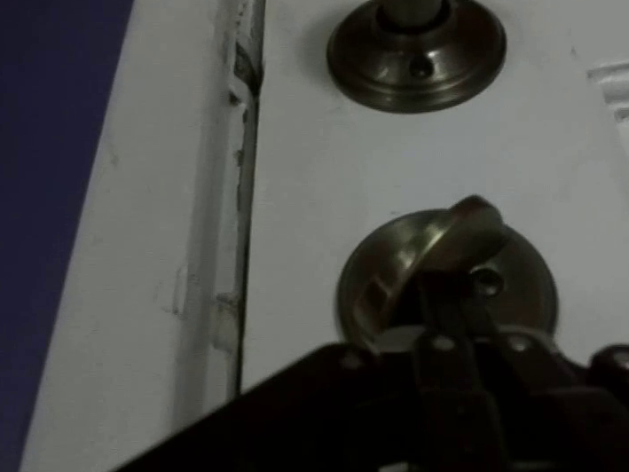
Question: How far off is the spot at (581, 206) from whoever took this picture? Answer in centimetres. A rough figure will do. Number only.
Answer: 21

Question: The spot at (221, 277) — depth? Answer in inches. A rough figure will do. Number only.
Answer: 8

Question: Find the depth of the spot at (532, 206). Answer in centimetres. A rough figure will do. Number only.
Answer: 21

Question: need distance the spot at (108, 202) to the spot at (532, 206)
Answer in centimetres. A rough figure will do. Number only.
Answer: 14

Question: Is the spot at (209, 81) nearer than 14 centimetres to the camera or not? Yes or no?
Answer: No.

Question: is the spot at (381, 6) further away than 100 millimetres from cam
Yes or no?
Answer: Yes.

